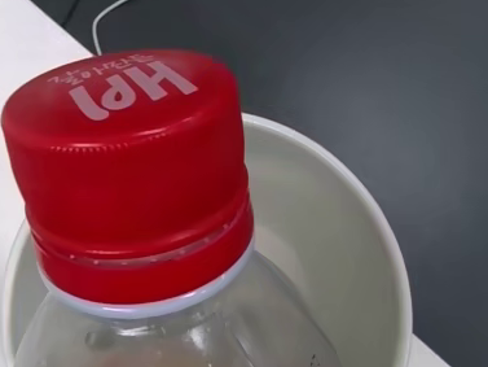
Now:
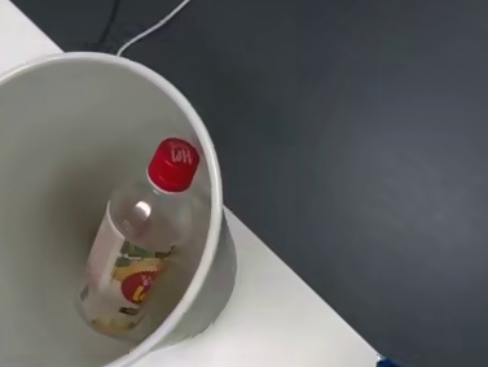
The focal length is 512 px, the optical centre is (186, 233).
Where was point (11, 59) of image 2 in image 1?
[26, 59]
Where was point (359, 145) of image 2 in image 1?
[355, 120]
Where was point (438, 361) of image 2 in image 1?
[438, 334]
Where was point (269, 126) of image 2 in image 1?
[262, 101]
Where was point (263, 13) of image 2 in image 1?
out of view
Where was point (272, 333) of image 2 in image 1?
out of view
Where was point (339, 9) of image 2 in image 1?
out of view
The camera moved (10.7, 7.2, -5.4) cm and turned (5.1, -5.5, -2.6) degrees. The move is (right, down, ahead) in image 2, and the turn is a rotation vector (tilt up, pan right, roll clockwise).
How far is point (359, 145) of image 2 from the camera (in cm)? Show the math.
Same point in image 1: (355, 120)
Lens distortion: small
With the camera's turn undone = (355, 120) rotated by (-5.1, 5.5, 2.6) degrees = (413, 173)
Disparity in x = 413 − 359 = 54 px
Pixels from centre = 413 − 186 = 227 px
Depth = (focal length × move right − pixels from centre × move ahead) / disparity = (512 × 10.7 − 227 × (-5.4)) / 54 = (5478.4 − (-1225.8)) / 54 = 6704.2 / 54 = 124.2 cm
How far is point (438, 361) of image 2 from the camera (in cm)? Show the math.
Same point in image 1: (438, 334)
Lens distortion: small
With the camera's turn undone = (438, 334) rotated by (-5.1, 5.5, 2.6) degrees = (503, 403)
Disparity in x = 503 − 438 = 65 px
Pixels from centre = 503 − 186 = 317 px
Depth = (focal length × move right − pixels from centre × move ahead) / disparity = (512 × 10.7 − 317 × (-5.4)) / 65 = (5478.4 − (-1711.8)) / 65 = 7190.2 / 65 = 110.6 cm
